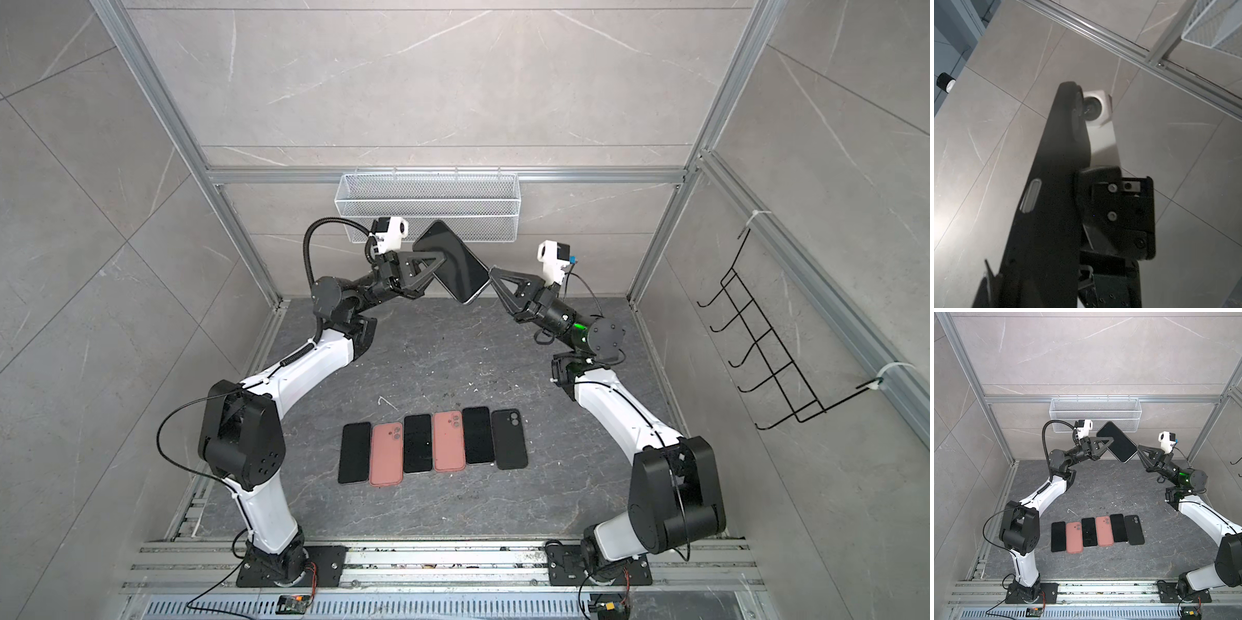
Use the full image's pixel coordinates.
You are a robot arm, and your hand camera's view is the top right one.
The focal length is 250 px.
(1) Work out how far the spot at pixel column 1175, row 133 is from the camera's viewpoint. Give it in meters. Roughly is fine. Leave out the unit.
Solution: 0.83
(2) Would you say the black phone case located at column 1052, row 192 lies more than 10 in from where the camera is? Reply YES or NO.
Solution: NO
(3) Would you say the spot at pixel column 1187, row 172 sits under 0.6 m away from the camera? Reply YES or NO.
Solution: NO
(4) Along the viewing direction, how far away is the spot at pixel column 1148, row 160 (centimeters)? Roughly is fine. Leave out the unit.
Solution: 82
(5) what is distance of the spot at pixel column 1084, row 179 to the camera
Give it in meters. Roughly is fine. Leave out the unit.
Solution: 0.17
